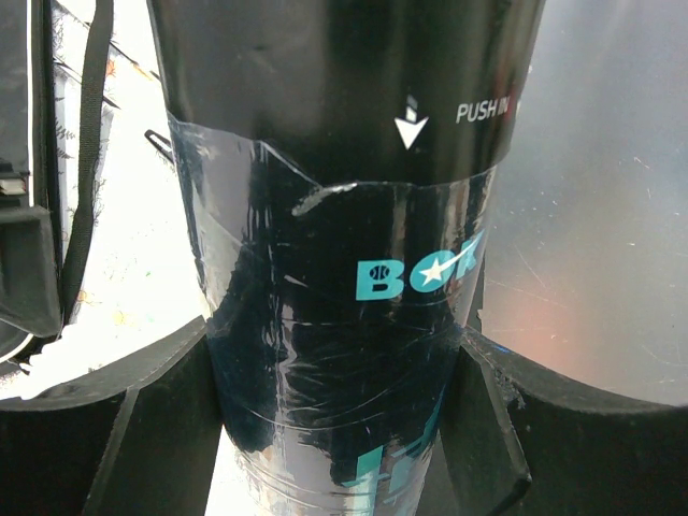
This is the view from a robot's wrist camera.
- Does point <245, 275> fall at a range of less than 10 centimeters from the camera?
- Yes.
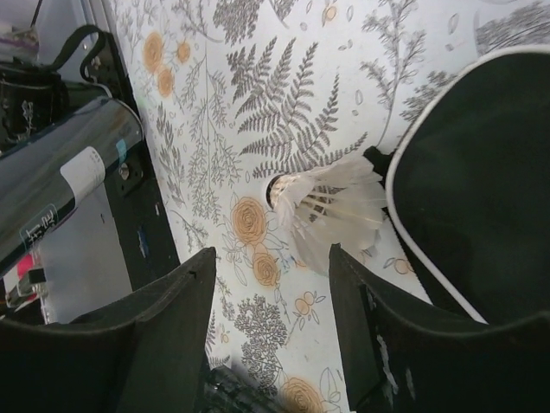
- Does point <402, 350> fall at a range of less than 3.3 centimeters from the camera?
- No.
